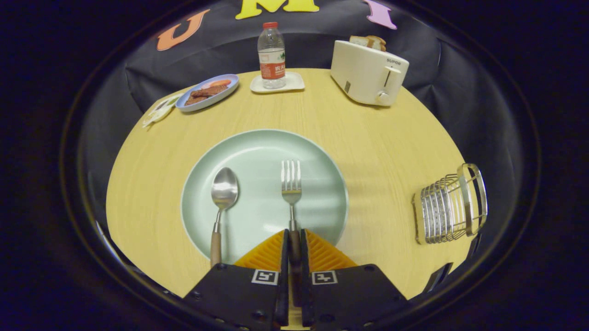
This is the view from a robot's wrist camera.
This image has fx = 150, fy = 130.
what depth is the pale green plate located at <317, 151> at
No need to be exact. 19 centimetres
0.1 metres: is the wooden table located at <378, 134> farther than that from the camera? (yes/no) Yes
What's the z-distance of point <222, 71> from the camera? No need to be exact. 45 centimetres
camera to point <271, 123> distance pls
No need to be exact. 26 centimetres
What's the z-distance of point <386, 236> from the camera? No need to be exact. 15 centimetres
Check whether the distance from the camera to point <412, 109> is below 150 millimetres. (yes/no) No
